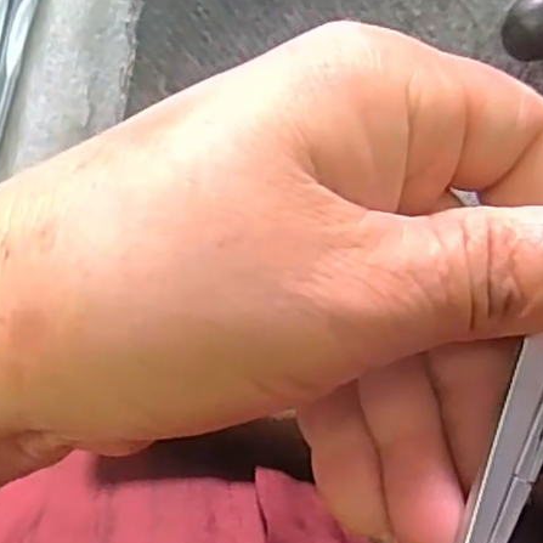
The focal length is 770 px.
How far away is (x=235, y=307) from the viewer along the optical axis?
0.108 metres

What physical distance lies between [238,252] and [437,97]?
4.4 centimetres

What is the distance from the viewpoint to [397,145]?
0.124 metres

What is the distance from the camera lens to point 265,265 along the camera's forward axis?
0.109 meters

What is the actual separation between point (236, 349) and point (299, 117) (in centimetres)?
3.5

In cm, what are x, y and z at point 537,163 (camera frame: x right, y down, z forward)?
(4.9, -2.0, 14.4)

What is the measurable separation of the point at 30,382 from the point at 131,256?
0.023 meters

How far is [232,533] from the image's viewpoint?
0.222 metres

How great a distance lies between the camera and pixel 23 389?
10.8cm

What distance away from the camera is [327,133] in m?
0.117

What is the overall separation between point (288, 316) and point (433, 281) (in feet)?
0.083

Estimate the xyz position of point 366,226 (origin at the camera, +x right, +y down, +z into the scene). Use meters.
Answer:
(0.014, -0.007, 0.118)

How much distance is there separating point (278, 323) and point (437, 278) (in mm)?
28

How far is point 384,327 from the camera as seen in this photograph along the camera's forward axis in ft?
0.380

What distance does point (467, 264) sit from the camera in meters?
0.123

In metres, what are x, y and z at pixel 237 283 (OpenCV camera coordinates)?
(-0.005, 0.002, 0.108)

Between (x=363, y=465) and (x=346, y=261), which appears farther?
(x=363, y=465)

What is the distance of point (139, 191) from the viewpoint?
0.360 feet
